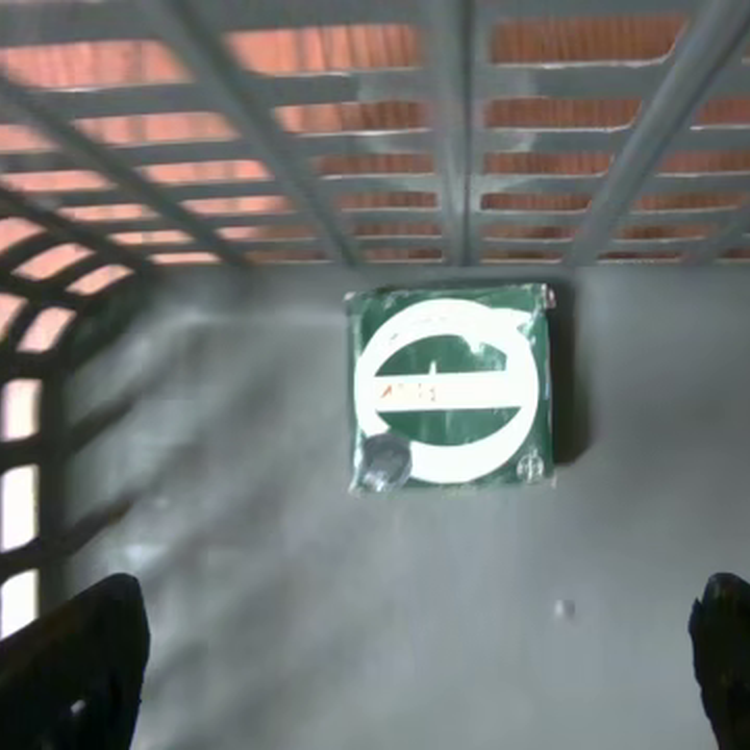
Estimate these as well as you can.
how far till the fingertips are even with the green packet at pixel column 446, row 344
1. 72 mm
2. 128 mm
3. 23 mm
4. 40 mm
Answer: 2
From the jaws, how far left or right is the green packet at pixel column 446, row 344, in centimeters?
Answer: right: 1.1 cm
